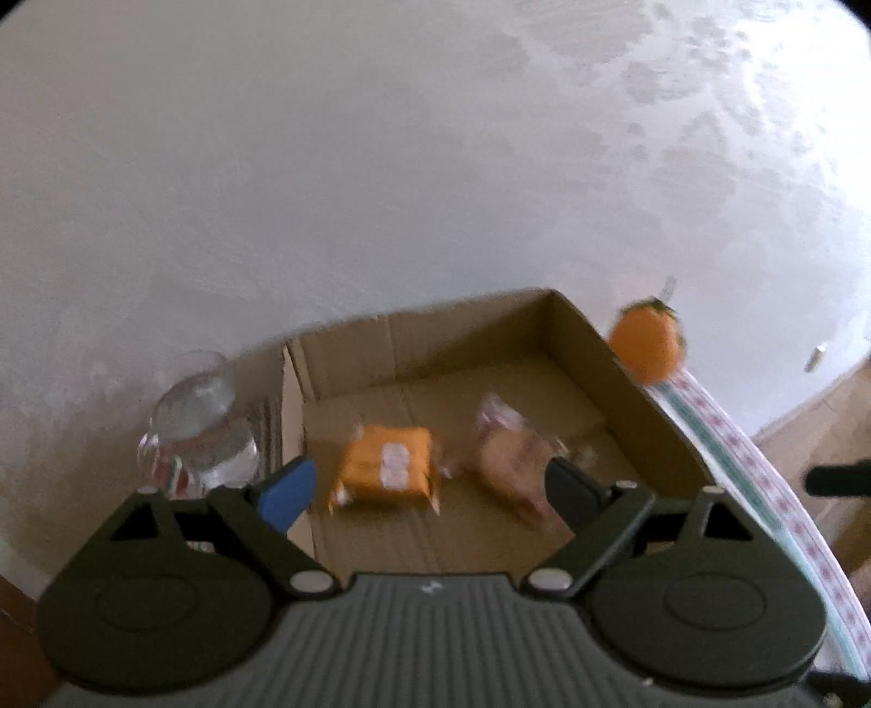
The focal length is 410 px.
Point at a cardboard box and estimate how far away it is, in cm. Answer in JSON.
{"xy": [428, 367], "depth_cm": 37.7}
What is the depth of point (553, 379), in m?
0.372
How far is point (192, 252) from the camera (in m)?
0.268
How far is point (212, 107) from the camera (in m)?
0.208
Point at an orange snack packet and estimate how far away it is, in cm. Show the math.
Location: (388, 463)
Opposite edges: (339, 469), (436, 469)
Apparent size = 436 - 339 = 97 px
Real size ≈ 6.5 cm
Depth = focal length * real size / apparent size = 410 * 6.5 / 97 = 27.5 cm
